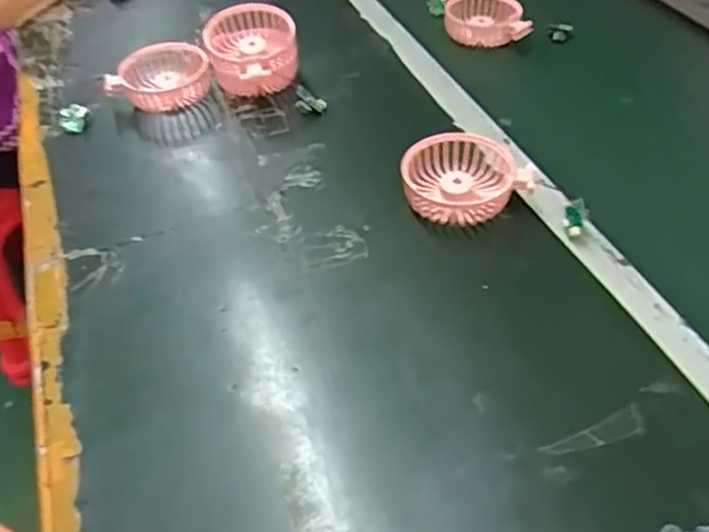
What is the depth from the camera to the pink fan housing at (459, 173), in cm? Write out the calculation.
Edges: (401, 179), (534, 179)
Actual span parallel to the image plane ≈ 11.2 cm
Span in the image = 534 - 401 = 133 px
Focal length ≈ 620 px
Depth = focal length * actual span / span in the image = 620 * 11.2 / 133 = 52.2 cm
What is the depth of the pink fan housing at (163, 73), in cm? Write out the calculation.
Edges: (103, 89), (210, 67)
Actual span parallel to the image plane ≈ 11.7 cm
Span in the image = sqrt((210 - 103)^2 + (89 - 67)^2) = 109 px
Depth = focal length * actual span / span in the image = 620 * 11.7 / 109 = 66.6 cm
